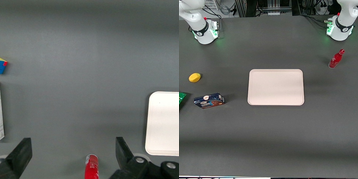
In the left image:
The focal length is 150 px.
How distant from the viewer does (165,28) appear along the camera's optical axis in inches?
22.37

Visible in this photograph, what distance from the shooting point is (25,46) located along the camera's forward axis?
56.2 cm

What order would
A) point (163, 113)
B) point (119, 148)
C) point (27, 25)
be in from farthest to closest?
point (163, 113), point (27, 25), point (119, 148)

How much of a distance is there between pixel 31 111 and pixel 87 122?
0.784 ft

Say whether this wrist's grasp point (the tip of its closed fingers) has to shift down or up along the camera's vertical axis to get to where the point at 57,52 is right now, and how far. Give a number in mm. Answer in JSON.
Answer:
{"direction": "up", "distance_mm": 201}

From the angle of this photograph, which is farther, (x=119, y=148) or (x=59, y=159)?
(x=59, y=159)

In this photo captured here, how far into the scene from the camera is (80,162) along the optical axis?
24.35 inches

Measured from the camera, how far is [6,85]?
0.58 metres

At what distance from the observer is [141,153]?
62.0 cm

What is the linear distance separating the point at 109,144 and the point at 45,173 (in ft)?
1.02

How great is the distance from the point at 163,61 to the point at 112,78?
0.689 ft

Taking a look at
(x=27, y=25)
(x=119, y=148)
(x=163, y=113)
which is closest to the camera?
(x=119, y=148)

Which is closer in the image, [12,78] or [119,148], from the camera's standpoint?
[119,148]

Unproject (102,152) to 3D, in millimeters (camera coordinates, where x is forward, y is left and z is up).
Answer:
(616, -54, -269)

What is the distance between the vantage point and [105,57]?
22.62 inches

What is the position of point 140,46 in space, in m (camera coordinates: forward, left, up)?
(0.573, -0.196, 0.168)

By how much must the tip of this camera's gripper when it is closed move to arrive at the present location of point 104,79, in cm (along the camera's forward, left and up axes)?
(42.2, -7.8, 9.2)

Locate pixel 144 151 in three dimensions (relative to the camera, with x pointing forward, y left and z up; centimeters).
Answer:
(62.0, -23.2, -26.6)

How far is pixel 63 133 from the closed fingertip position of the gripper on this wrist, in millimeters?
469

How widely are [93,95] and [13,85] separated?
0.33 m

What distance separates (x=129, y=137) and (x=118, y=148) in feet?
1.70

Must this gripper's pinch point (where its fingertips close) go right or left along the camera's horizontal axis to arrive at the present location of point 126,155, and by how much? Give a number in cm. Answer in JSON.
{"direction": "right", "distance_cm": 4.8}

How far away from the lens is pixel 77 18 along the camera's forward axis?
0.56 metres

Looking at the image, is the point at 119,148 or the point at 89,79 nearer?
the point at 119,148

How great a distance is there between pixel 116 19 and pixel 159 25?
0.17m

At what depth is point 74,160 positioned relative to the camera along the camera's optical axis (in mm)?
617

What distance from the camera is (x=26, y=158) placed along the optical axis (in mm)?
133
